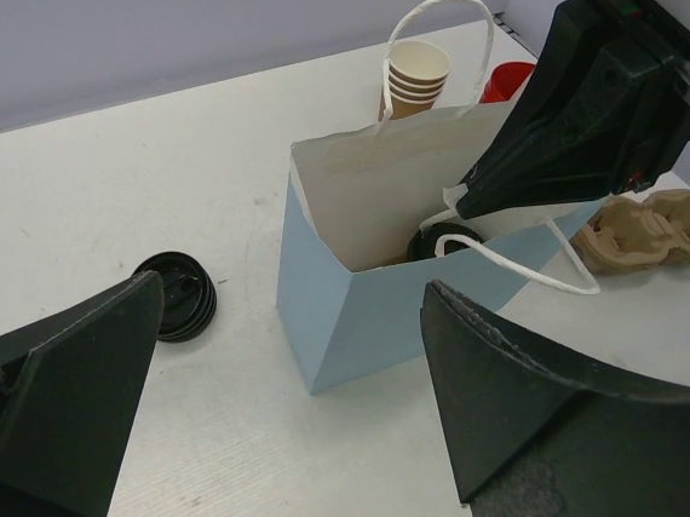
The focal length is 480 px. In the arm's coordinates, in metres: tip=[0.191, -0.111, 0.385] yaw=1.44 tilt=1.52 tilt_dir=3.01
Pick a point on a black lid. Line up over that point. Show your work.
Black lid: at (189, 289)
Where the gripper would land: (268, 481)
Gap right in the image ~ -0.095 m
Gap up in the image ~ 0.173 m
Image right, in the arm's axes = (cos(yaw), sin(yaw)) = (cos(1.44), sin(1.44)) = (0.130, 0.991)
Image up, in the arm's axes = (-sin(yaw), cos(yaw)) = (-0.991, 0.130)
Move = gap right * image right + gap up * image up = -0.095 * (0.130, 0.991) + 0.173 * (-0.991, 0.130) = (-0.184, -0.072) m
Target = tip + move = (0.191, -0.111) + (-0.184, -0.072) = (0.007, -0.183) m
Length of the move = sqrt((-0.184)**2 + (-0.072)**2) = 0.198 m
Lined up to begin with (within 0.02 m)? 0.198 >= 0.02, so no
